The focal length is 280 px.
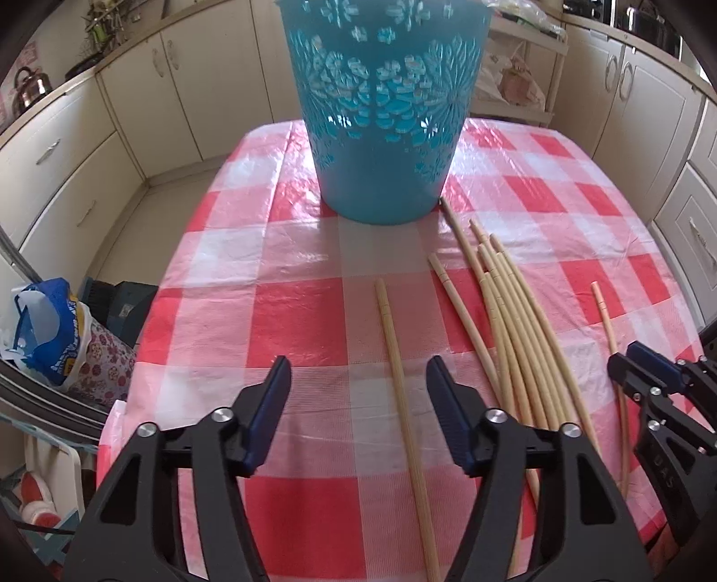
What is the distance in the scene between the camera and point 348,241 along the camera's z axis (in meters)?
0.186

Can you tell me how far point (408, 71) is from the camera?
0.095 m

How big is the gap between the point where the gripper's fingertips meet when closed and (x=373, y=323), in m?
0.028

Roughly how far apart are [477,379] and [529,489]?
2.78 inches

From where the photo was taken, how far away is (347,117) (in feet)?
0.410

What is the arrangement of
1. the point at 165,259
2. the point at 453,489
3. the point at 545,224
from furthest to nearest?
the point at 165,259, the point at 545,224, the point at 453,489

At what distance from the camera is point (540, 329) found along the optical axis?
0.139 meters

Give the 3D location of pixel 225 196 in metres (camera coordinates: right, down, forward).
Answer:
(-0.120, -0.087, 0.222)

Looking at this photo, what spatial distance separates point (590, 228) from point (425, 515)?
27.0 centimetres

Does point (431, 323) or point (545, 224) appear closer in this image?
point (431, 323)

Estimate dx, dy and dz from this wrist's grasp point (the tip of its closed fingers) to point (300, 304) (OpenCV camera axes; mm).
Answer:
(-32, -27, 28)

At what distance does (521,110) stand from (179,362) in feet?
3.224

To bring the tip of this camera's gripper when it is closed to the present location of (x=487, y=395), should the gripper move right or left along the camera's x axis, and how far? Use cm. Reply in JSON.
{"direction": "right", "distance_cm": 6.8}

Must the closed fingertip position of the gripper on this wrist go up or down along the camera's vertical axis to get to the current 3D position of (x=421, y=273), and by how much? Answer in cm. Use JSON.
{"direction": "up", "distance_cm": 4.6}

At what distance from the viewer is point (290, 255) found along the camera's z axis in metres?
0.179

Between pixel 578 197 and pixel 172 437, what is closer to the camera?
pixel 172 437

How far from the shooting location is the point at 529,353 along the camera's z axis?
5.20 inches

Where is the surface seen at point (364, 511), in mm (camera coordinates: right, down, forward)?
(3, 98, 95)

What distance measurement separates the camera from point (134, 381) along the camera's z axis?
12.5 cm

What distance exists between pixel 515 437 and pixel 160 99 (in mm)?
1315

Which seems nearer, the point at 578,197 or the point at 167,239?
the point at 578,197

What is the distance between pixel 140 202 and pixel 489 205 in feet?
4.767

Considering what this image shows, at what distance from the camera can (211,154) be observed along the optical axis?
0.972m

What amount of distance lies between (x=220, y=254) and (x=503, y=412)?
0.193m

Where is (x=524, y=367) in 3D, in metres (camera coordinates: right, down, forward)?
(0.093, 0.042, 0.128)

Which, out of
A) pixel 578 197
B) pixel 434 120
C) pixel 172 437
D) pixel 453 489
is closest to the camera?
pixel 172 437

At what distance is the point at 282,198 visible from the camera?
8.44 inches
